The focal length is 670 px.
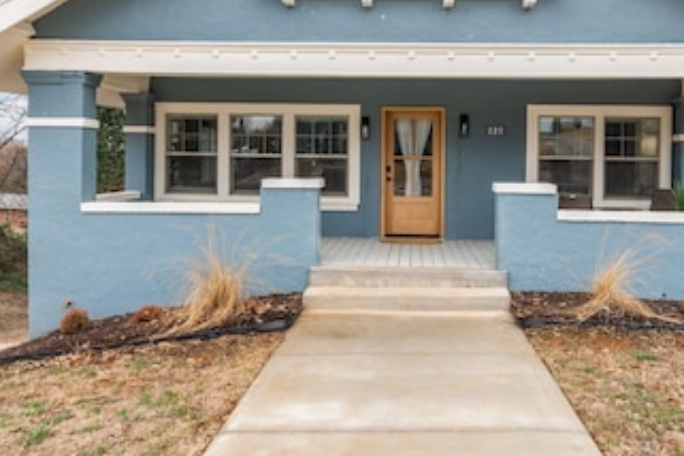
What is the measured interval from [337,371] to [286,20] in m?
4.42

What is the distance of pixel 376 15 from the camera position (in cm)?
790

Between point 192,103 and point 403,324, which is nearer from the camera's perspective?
point 403,324

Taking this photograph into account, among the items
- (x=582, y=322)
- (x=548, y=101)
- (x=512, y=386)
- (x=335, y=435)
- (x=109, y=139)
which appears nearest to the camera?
(x=335, y=435)

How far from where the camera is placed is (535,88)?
33.4 ft

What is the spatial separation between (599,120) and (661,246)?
10.2 feet

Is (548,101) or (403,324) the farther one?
(548,101)

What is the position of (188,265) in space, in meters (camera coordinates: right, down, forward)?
(-1.82, 0.42, 8.19)

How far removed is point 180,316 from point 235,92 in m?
4.45

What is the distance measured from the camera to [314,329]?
6.97m

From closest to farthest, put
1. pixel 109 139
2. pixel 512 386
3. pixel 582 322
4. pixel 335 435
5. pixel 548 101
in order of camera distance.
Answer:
pixel 335 435 < pixel 512 386 < pixel 582 322 < pixel 548 101 < pixel 109 139

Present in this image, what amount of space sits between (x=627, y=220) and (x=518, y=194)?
52.5 inches

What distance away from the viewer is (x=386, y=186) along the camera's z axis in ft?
34.6

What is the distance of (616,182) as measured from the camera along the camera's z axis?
33.8 feet

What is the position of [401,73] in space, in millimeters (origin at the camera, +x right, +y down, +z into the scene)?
(736, -1887, 7939)

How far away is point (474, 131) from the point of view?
10310mm

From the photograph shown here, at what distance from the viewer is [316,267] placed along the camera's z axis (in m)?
8.13

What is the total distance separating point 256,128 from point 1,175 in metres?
12.9

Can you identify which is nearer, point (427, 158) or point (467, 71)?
point (467, 71)

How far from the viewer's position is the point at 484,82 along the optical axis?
1014 centimetres

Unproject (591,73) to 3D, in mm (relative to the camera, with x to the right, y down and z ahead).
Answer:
(3021, -1875, 7775)

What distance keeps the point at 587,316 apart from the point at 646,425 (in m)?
2.52

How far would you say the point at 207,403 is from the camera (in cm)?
514
